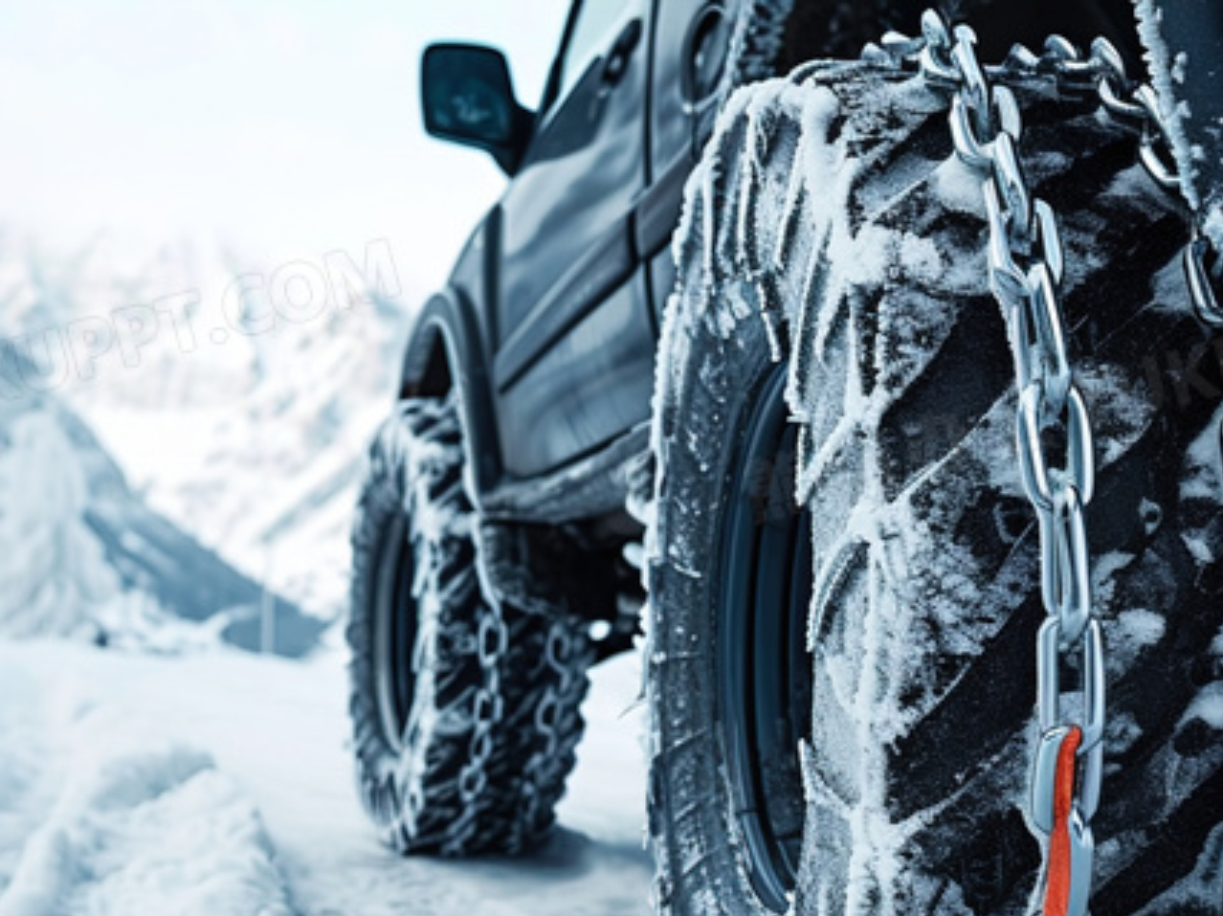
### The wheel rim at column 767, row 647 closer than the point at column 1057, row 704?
no

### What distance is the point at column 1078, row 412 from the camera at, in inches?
31.4 inches

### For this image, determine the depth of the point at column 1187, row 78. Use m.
0.767 metres

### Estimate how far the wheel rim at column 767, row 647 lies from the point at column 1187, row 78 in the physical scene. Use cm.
54.4 centimetres

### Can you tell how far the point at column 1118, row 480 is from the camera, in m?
0.817 metres

